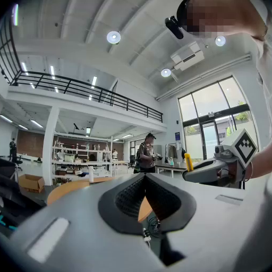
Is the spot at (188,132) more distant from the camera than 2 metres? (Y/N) Y
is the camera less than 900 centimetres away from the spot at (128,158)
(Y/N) Y
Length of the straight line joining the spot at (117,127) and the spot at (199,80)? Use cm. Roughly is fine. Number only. 525
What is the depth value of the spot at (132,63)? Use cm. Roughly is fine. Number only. 361
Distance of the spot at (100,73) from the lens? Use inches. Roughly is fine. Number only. 155
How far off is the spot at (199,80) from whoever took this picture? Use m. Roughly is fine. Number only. 3.00
